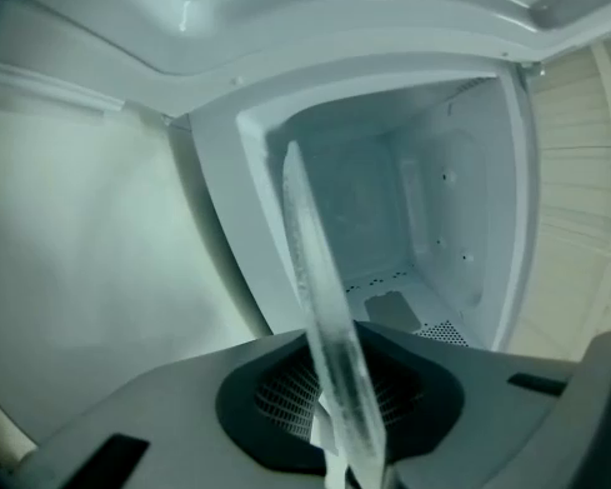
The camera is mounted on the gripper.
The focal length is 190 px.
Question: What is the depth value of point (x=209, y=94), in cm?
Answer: 6.9 cm.

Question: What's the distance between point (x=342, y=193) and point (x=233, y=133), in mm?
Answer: 276 mm.

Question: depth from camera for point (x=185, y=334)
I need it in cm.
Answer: 9.1 cm.

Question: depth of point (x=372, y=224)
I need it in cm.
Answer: 35.9 cm.

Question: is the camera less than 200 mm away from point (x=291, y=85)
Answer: Yes.

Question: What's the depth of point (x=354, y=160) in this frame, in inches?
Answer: 12.5 in.

